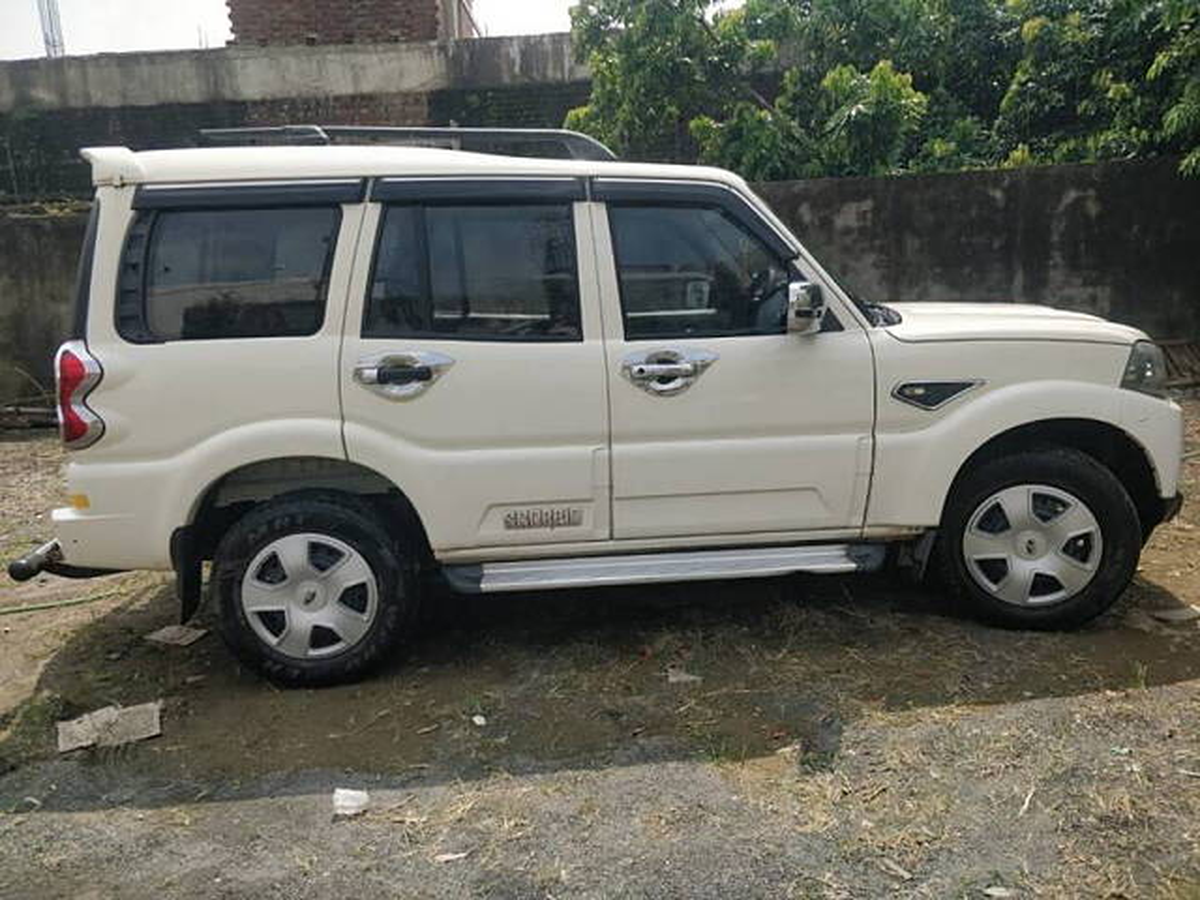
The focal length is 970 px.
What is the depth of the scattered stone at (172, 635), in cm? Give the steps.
Edges: (147, 634), (203, 636)
Physical span ≈ 25.1 cm
Apparent span = sqrt((203 - 147)^2 + (636 - 634)^2) = 56 px
Depth = focal length * physical span / apparent span = 970 * 25.1 / 56 = 434.8 cm
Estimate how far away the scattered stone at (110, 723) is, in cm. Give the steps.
Edges: (56, 733), (162, 720)
Physical span ≈ 38.8 cm
Apparent span = sqrt((162 - 56)^2 + (733 - 720)^2) = 107 px
Depth = focal length * physical span / apparent span = 970 * 38.8 / 107 = 351.7 cm
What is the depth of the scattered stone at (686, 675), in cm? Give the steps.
Edges: (665, 674), (701, 677)
Physical span ≈ 14.3 cm
Apparent span = sqrt((701 - 665)^2 + (677 - 674)^2) = 36 px
Depth = focal length * physical span / apparent span = 970 * 14.3 / 36 = 385.3 cm
